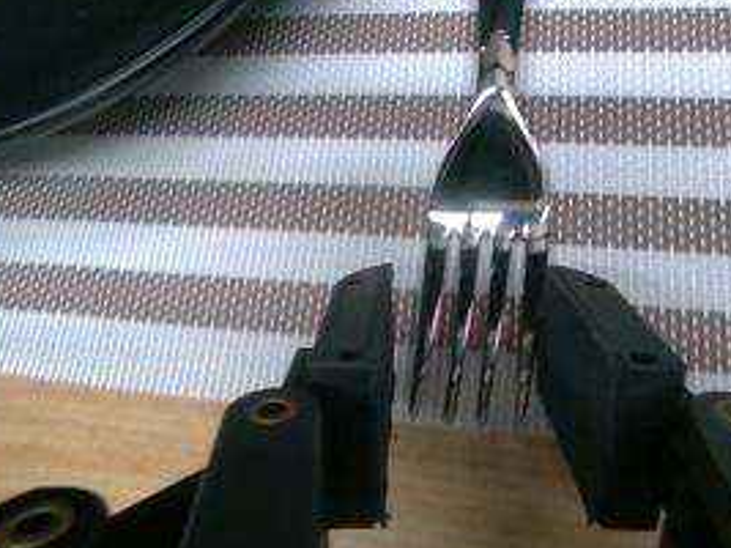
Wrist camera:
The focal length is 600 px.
What is the distance between the camera and the fork at x=488, y=237, in centimeters?

roughly 9.7 centimeters

Give me the range from the camera to the surface at x=704, y=319. (in centimeters)

roughly 10.5 centimeters

camera-to-surface at x=247, y=89 minus camera-to-surface at x=647, y=513, in centimeters?

roughly 7.4 centimeters

Does the surface at x=198, y=39 sit beyond the 20 centimeters mark from the camera? Return a boolean.

false

depth check: the surface at x=529, y=502 vs the surface at x=110, y=42, which is farther

the surface at x=110, y=42

